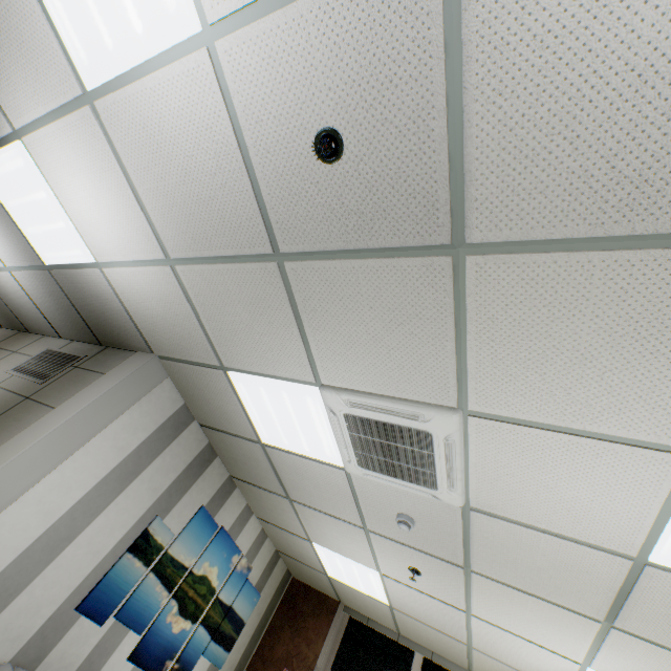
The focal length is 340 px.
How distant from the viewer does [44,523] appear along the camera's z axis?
2742 millimetres

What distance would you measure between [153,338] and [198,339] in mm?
689

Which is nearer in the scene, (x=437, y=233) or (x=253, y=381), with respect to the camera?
(x=437, y=233)

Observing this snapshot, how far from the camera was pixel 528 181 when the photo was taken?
4.00 feet

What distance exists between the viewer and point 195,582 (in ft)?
13.5

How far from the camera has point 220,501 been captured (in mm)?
4398

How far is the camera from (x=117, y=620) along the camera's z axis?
10.9 feet

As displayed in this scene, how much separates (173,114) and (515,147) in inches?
64.7

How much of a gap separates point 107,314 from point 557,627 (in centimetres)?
506

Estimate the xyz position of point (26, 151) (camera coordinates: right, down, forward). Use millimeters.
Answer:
(-2288, -1364, 2486)

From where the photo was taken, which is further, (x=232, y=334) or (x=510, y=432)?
(x=232, y=334)

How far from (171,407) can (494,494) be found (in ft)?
10.5

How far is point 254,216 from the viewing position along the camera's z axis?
1.87 meters

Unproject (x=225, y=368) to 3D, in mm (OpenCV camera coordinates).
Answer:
(-971, 293, 2975)

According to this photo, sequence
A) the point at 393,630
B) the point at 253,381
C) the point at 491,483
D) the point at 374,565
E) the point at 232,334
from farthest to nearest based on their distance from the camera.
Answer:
the point at 393,630 → the point at 374,565 → the point at 253,381 → the point at 232,334 → the point at 491,483

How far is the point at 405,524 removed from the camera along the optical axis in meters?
2.92

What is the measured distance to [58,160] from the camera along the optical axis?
7.78 ft

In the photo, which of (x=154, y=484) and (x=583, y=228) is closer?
(x=583, y=228)

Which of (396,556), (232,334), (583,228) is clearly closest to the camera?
(583,228)

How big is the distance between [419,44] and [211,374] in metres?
2.81

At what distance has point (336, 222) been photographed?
1.66 meters

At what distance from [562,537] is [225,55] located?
3.33m

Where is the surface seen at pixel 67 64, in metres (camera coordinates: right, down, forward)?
(-1.48, -1.50, 1.86)
